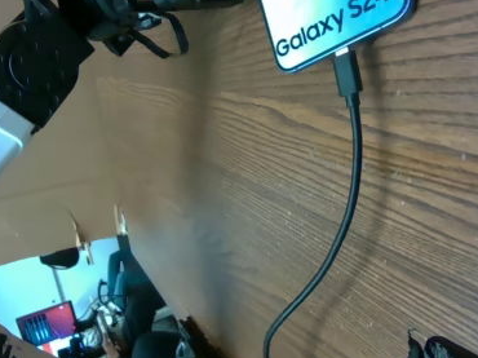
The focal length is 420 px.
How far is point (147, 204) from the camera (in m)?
0.741
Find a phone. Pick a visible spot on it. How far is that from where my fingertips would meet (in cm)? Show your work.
Where the fingertips would meet: at (216, 356), depth ~ 9.5 cm
Phone: at (328, 8), depth ~ 20.1 cm
Forward = object depth - fingertip depth = 20.1 - 9.5 = 10.6 cm
Right of the fingertips ~ 5.4 cm
Down from the fingertips ~ -12.8 cm
Total distance = sqrt(forward**2 + right**2 + down**2) = sqrt(10.6**2 + 5.4**2 + (-12.8)**2) = 17.5 cm
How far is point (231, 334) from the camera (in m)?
0.515
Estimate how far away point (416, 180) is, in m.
0.206
